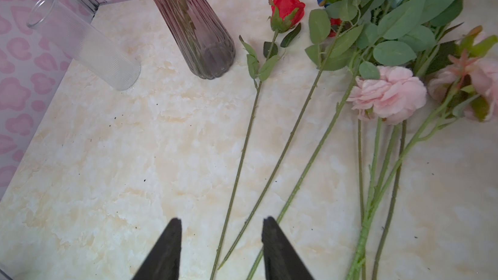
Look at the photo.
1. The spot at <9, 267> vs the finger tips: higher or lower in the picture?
lower
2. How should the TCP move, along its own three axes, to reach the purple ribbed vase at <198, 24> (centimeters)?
2.9 to the left, then 6.0 up, then 27.2 forward
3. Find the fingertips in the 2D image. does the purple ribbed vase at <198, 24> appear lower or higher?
higher
